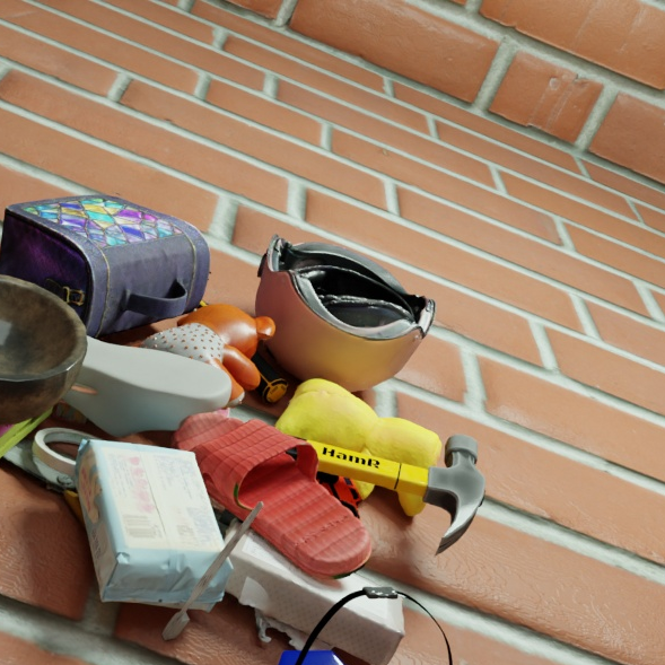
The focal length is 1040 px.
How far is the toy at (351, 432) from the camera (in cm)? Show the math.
Opposite edges: (283, 410), (424, 506)
Real size parallel to the image plane: about 19.5 cm
Size in pixels = sqrt((424 - 283)^2 + (506 - 410)^2) = 171 px
Distance from the camera = focal length * real size / size in pixels = 1040 * 19.5 / 171 = 118.6 cm
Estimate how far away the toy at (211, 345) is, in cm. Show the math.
Opposite edges: (177, 319), (262, 380)
Real size parallel to the image plane: about 12.0 cm
Size in pixels = sqrt((262 - 177)^2 + (380 - 319)^2) = 105 px
Distance from the camera = focal length * real size / size in pixels = 1040 * 12.0 / 105 = 118.9 cm
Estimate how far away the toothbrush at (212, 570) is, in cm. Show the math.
Opposite edges: (258, 503), (167, 640)
Real size parallel to the image plane: about 13.5 cm
Size in pixels = sqrt((258 - 167)^2 + (640 - 503)^2) = 164 px
Distance from the camera = focal length * real size / size in pixels = 1040 * 13.5 / 164 = 85.6 cm
